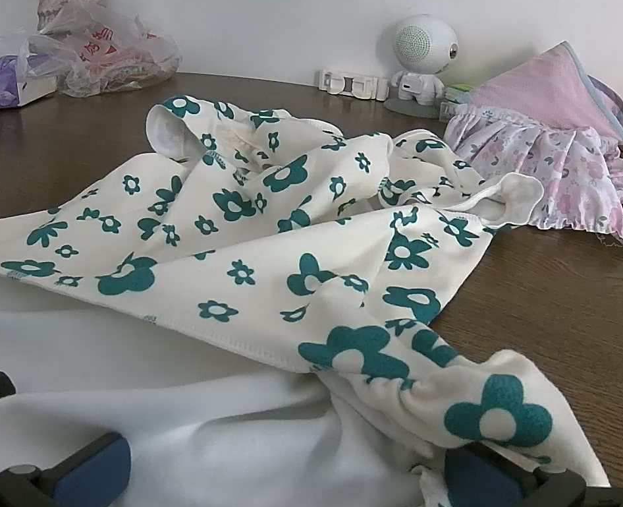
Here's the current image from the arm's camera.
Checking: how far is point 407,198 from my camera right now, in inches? 12.1
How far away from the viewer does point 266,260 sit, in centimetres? 21.6
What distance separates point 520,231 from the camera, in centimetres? 33.7
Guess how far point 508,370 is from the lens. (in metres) 0.126
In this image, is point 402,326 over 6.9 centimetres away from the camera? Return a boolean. true
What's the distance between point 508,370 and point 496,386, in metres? 0.007
